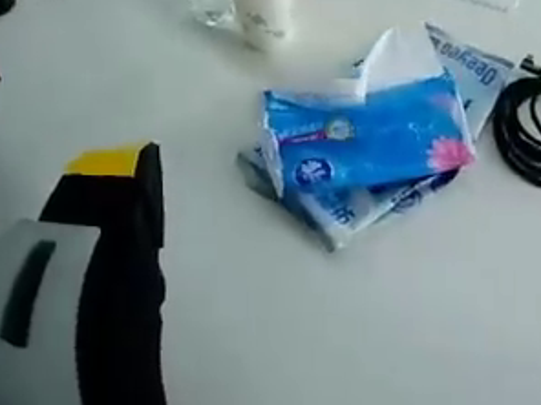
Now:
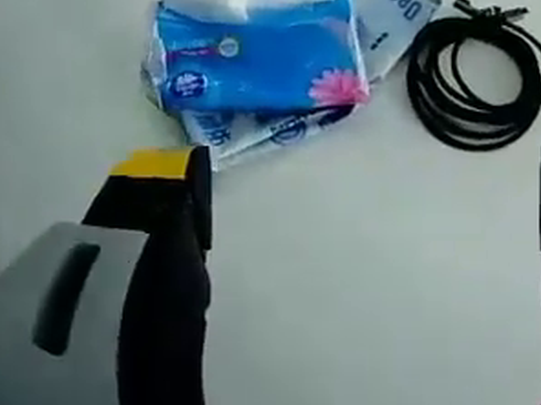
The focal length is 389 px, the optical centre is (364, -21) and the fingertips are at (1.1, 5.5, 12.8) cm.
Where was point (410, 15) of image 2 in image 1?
[487, 81]
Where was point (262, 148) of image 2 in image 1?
[385, 220]
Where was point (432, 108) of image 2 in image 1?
[521, 157]
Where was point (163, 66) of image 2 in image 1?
[277, 155]
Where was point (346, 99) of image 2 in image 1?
[458, 163]
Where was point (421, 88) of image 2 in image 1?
[509, 142]
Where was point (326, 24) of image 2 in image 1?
[433, 100]
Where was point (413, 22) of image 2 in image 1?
[491, 87]
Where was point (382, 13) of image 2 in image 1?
[464, 82]
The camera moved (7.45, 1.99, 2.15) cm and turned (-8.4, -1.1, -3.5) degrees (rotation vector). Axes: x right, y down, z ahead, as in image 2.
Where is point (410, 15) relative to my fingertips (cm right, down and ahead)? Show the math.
Match in image 1: (487, 81)
Lens distortion: too large to triangulate
Depth ≈ 30.9 cm
Right of the camera = (x - centre x) · depth / focal length = (410 - 364) · 30.9 / 389 = 3.7 cm
Down from the camera = (y - centre y) · depth / focal length = (15 - (-21)) · 30.9 / 389 = 2.9 cm
Offset = (right, down, depth) - fingertips = (3.7, 2.9, 30.9) - (1.1, 5.5, 12.8) = (2.6, -2.6, 18.1) cm
Would closing now pinch that exact spot? no
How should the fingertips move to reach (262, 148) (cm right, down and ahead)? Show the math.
Match in image 1: (385, 220)
Lens distortion: too large to triangulate
Depth ≈ 22.4 cm
Right of the camera ≈ -6.5 cm
Down from the camera ≈ 10.8 cm
Offset = (right, down, depth) - fingertips = (-6.5, 10.8, 22.4) - (1.1, 5.5, 12.8) = (-7.6, 5.3, 9.6) cm
Would closing now pinch that exact spot? no
